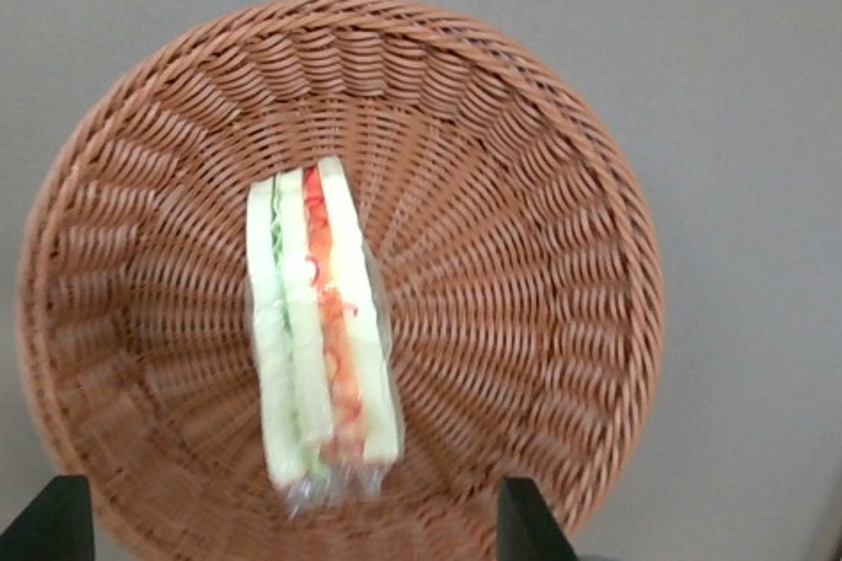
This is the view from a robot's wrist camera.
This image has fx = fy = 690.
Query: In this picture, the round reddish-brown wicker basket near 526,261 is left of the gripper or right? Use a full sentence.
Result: To bring the tool in line with the round reddish-brown wicker basket near 526,261, nudge it right.
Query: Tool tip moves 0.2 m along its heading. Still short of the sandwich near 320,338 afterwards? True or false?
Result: false
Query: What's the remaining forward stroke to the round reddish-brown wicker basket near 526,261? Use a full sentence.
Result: The round reddish-brown wicker basket near 526,261 lies ahead of the gripper tips, along the gripper axis, by 0.193 m.
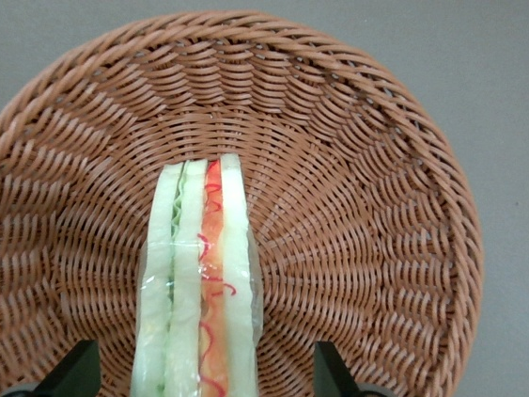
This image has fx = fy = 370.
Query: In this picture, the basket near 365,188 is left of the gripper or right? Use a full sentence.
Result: To bring the tool in line with the basket near 365,188, nudge it right.
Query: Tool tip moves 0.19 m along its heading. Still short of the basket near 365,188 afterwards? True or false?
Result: false
